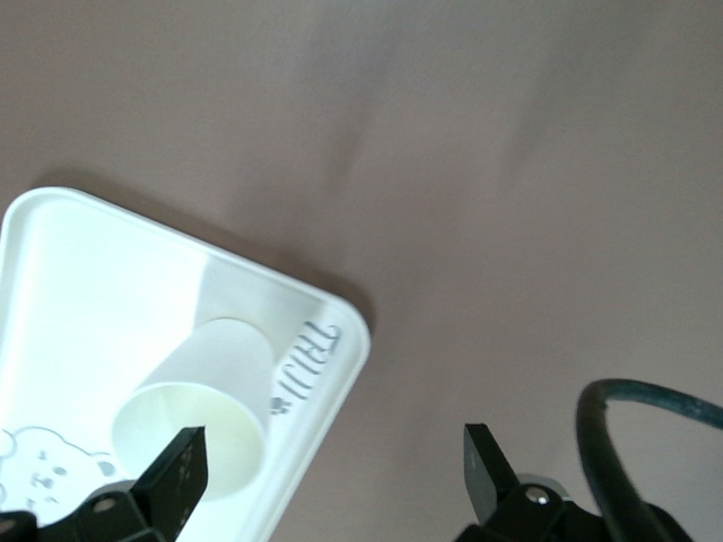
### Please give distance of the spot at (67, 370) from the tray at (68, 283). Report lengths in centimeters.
The 3D distance between the spot at (67, 370) and the tray at (68, 283) comes to 6.7 cm.

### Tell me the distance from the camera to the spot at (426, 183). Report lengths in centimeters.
The estimated depth of the spot at (426, 183) from the camera is 24.8 cm.

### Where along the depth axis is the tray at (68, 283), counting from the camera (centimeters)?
Looking through the camera, the tray at (68, 283) is about 26.7 cm away.

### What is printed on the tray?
It has a line-drawn cartoon animal face and some dark lettering.

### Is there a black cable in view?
Yes, at the lower right

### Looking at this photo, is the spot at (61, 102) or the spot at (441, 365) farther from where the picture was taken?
Given the spot at (61, 102) and the spot at (441, 365), the farther one from the lens is the spot at (441, 365).

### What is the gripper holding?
Nothing, its jaws are open

